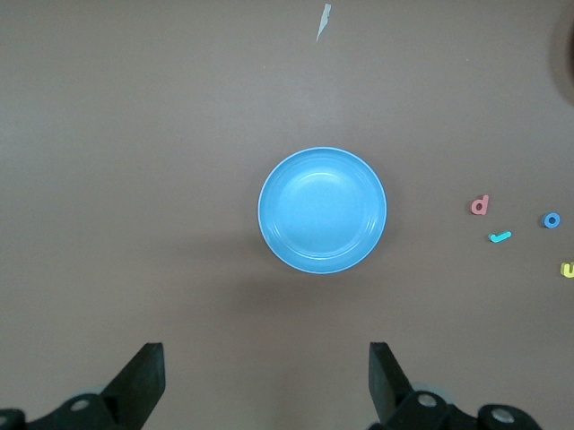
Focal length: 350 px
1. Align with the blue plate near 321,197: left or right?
Right!
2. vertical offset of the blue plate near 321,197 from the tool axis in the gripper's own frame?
You'd move 6.2 centimeters up.
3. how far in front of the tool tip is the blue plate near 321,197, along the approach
About 39.2 centimeters, forward only.
